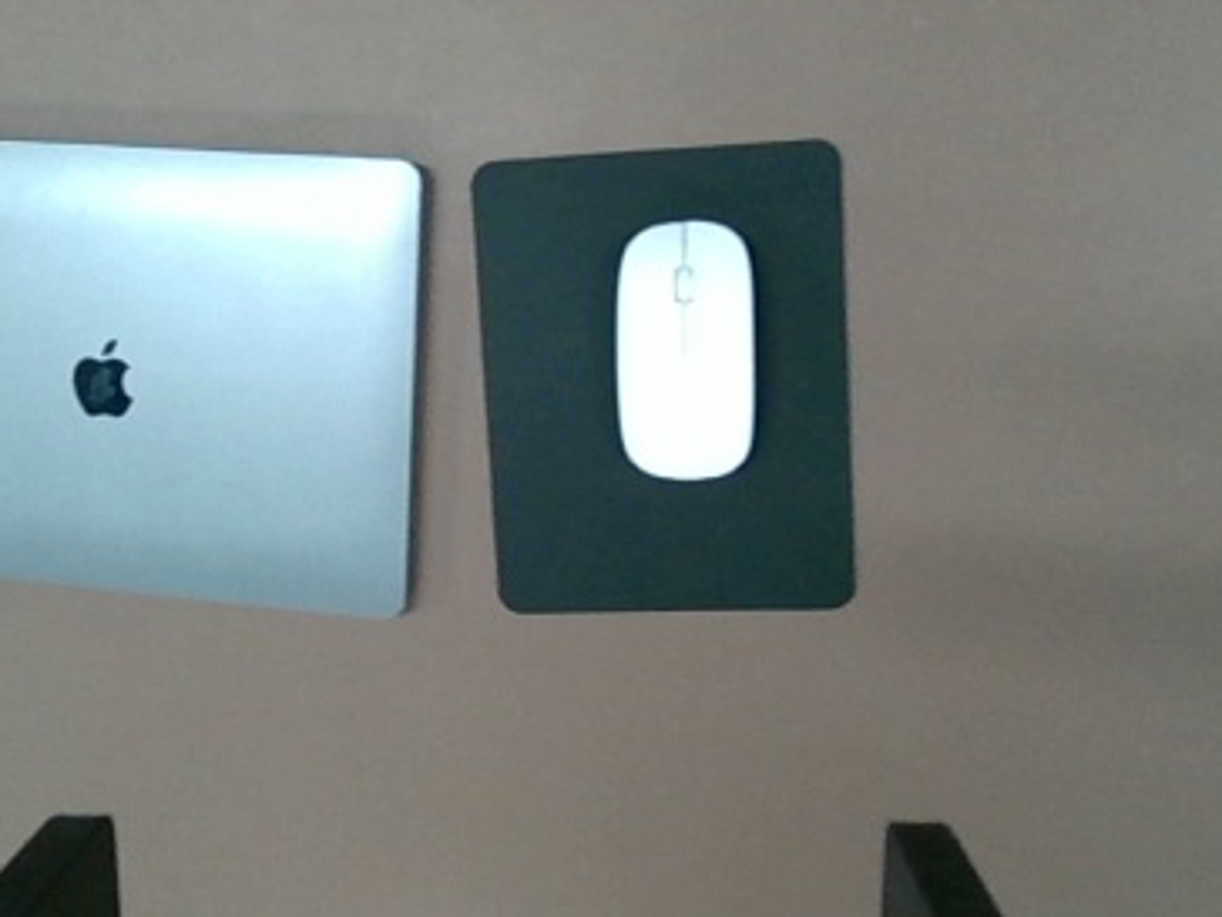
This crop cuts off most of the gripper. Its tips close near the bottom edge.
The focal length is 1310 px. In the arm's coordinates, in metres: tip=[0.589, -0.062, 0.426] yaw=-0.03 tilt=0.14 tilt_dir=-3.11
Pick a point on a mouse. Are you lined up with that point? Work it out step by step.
Mouse: pixel (686, 290)
Where the gripper would land: (688, 447)
Gap right in the picture ≈ 0.000 m
Gap up in the picture ≈ 0.068 m
Picture right, in the arm's axes = (cos(yaw), sin(yaw)) = (cos(-0.03), sin(-0.03)) = (1.000, -0.030)
Picture up, in the arm's axes = (-sin(yaw), cos(yaw)) = (0.030, 1.000)
Move = gap right × picture right + gap up × picture up = 0.000 × (1.000, -0.030) + 0.068 × (0.030, 1.000) = (0.002, 0.068) m
Goal = tip + move = (0.589, -0.062) + (0.002, 0.068) = (0.591, 0.006) m
Distance to move = √(0.002² + 0.068²) = 0.068 m
Lined up (within 0.02 m)? 0.068 ≥ 0.02, so no
